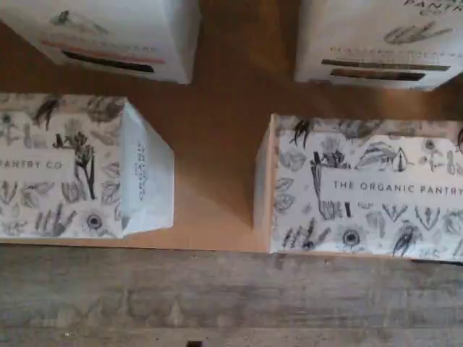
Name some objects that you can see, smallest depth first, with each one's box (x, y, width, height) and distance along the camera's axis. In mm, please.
- white floral print box: [254, 115, 209, 147], 191 mm
- white floral print box: [0, 94, 174, 144], 193 mm

